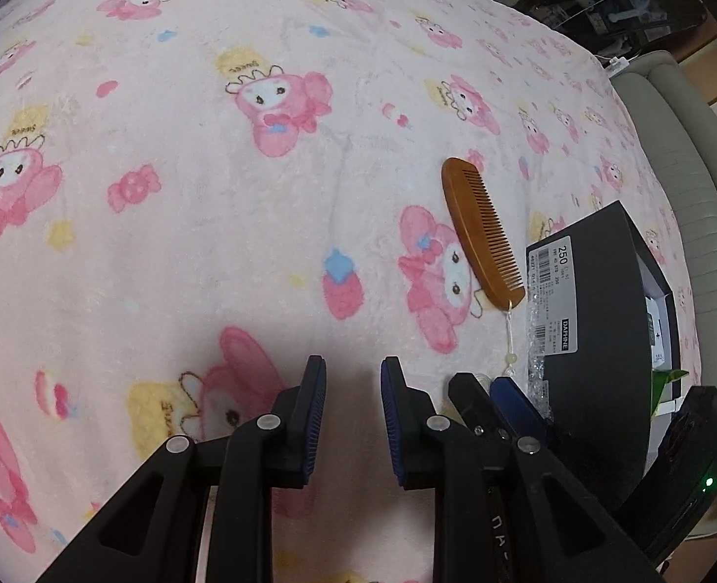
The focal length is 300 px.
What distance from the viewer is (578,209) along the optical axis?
324 millimetres

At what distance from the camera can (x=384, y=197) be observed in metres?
0.180

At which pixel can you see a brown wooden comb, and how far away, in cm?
(481,234), 20.1 cm

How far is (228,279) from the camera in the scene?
13.2 cm

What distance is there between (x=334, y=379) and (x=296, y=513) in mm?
75

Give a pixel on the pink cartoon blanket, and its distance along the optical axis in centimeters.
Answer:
(205, 189), 13.5 centimeters

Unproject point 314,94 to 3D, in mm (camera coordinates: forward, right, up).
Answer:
(177, -30, 137)

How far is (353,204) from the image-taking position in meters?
0.170

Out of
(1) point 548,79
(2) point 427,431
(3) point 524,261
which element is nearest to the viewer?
(2) point 427,431

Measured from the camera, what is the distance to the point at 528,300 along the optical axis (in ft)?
0.736

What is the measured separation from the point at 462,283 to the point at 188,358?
0.165 m

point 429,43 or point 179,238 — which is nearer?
point 179,238

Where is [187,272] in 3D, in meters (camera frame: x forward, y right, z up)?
(0.124, -0.079, 0.009)

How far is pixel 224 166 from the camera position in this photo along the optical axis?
5.57 inches

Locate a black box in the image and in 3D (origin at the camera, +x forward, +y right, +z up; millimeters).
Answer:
(593, 342), at (168, 170, -37)

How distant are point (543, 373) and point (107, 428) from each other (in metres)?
0.282

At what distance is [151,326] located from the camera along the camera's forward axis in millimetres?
111

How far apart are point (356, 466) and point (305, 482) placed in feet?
0.275

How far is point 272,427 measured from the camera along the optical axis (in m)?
0.075

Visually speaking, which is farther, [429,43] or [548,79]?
[548,79]
